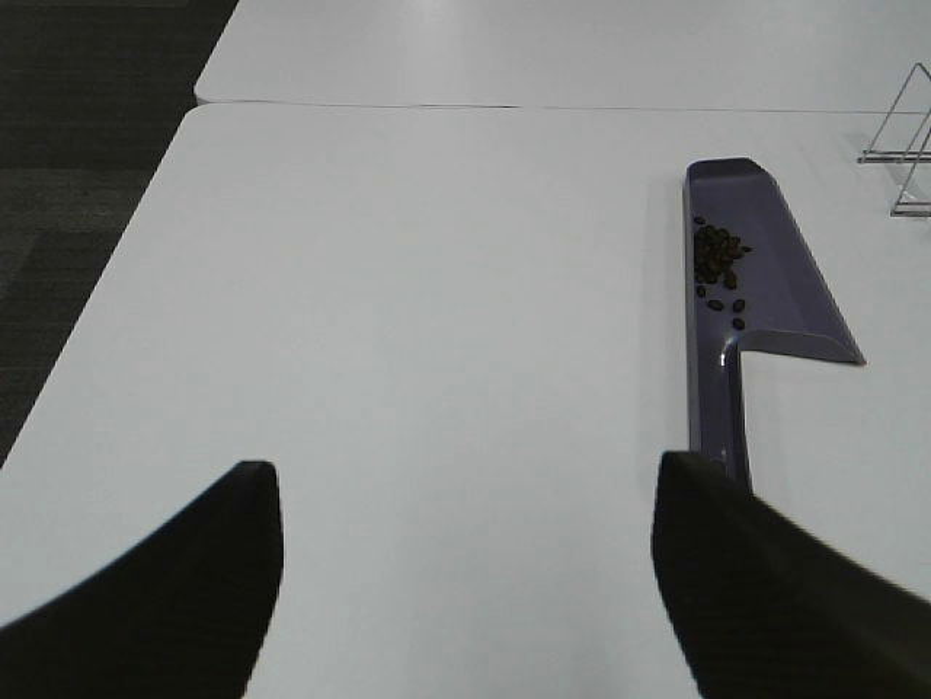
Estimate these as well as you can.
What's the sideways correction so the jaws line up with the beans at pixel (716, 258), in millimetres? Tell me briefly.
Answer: Roughly 189 mm to the right.
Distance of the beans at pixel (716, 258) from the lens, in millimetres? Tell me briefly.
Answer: About 521 mm.
